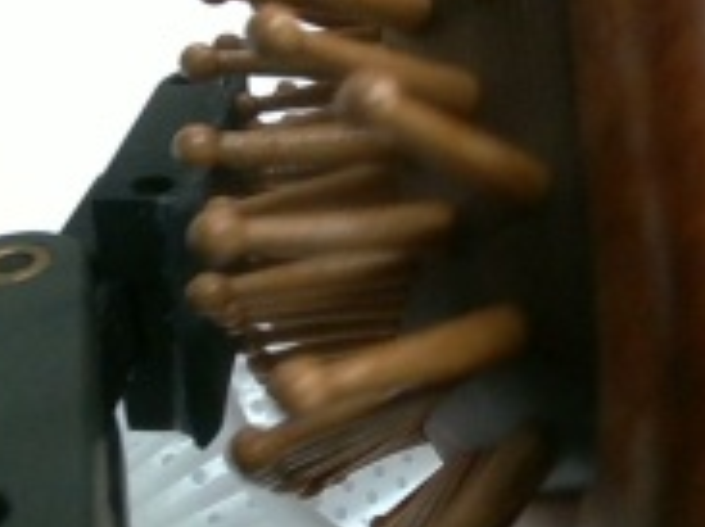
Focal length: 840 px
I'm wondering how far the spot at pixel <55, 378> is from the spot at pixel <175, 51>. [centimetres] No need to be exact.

23 cm.

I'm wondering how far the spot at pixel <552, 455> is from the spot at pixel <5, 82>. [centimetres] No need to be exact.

22 cm.

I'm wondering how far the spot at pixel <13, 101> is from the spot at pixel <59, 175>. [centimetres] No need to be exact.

3 cm.

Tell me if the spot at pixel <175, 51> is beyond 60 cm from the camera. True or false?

False.

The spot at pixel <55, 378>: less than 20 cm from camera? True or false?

True.

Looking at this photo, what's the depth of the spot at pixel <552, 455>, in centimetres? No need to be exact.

7 cm.

